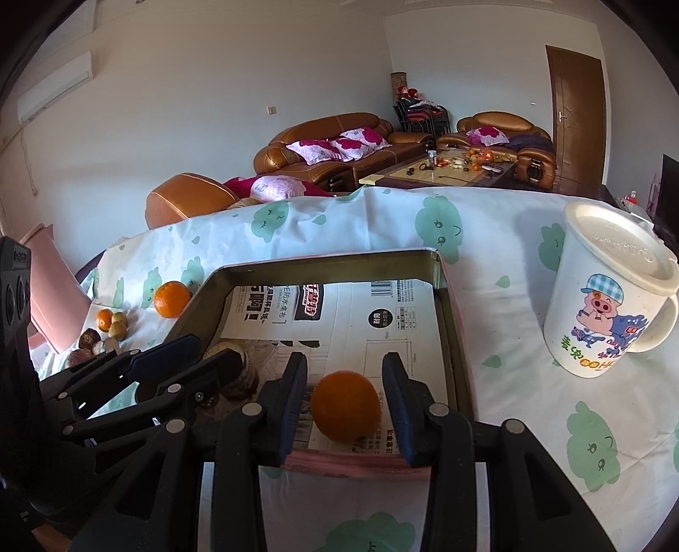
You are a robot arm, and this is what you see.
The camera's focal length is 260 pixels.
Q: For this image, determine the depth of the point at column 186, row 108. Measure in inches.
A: Approximately 63.9 inches.
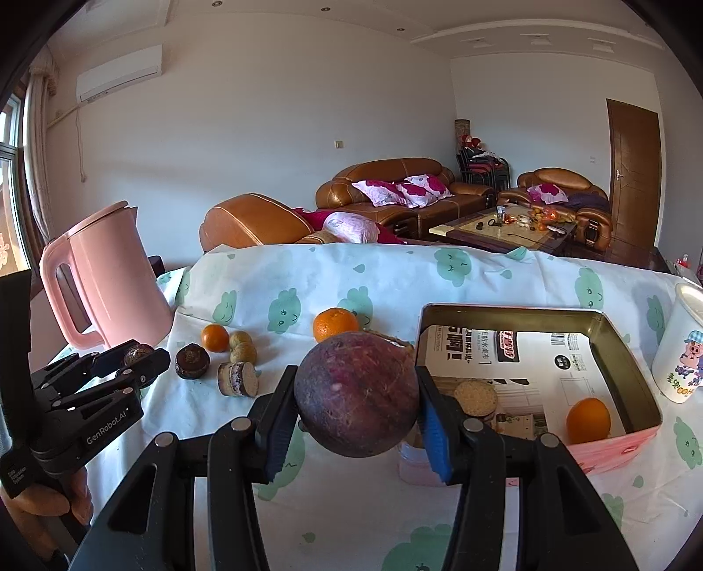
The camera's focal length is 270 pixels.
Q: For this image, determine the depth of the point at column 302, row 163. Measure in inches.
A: Approximately 94.2 inches.
